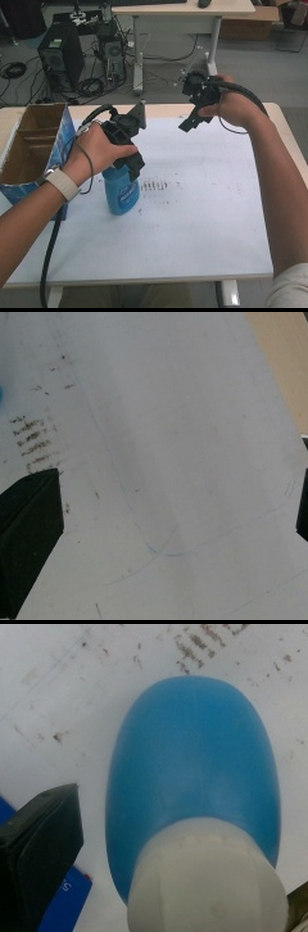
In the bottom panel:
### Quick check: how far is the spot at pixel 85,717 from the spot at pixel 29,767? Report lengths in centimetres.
6.6 centimetres

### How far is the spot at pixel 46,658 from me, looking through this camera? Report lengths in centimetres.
22.0 centimetres

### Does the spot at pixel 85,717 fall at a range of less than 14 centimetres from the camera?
no

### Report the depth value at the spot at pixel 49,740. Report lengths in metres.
0.237 metres

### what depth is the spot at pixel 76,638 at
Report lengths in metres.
0.215 metres

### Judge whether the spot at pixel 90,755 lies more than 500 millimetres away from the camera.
no

